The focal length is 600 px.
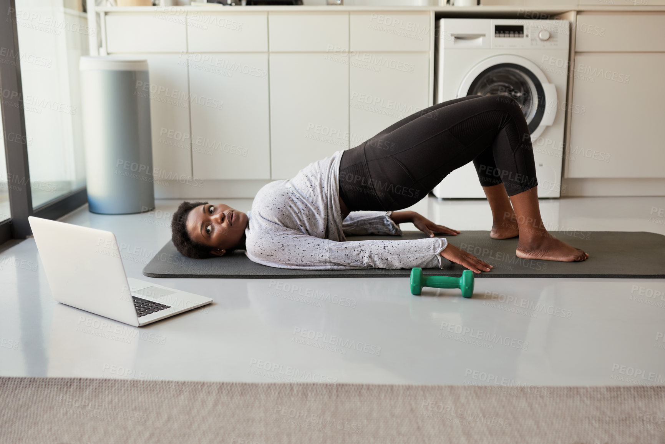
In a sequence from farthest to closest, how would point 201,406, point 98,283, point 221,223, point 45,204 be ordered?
1. point 45,204
2. point 221,223
3. point 98,283
4. point 201,406

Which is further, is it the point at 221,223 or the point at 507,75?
the point at 507,75

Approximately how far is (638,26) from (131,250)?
10.5 ft

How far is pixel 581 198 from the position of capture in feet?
12.7

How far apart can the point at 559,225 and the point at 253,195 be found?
192cm

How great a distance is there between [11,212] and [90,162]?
2.14 ft

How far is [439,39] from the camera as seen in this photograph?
3.70m

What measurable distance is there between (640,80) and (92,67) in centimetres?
322

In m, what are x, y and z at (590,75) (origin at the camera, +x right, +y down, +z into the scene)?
(1.59, -0.90, 3.70)

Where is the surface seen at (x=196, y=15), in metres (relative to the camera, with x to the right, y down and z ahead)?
(-0.82, -1.23, 3.61)

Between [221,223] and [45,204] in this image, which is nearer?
[221,223]

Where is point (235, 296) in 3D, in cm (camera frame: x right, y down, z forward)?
(-32, 24, 196)

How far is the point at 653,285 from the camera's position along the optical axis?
2033 millimetres

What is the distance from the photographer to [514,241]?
2559mm

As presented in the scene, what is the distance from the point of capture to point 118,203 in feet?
11.1

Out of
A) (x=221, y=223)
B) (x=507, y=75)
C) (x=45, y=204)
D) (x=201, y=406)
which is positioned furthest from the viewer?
(x=507, y=75)

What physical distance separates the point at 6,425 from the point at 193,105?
275 cm

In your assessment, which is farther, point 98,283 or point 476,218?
point 476,218

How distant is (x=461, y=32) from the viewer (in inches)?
142

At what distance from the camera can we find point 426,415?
4.08ft

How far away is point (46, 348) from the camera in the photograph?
1.55 m

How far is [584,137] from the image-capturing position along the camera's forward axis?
3768 mm

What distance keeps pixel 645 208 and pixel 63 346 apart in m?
3.19
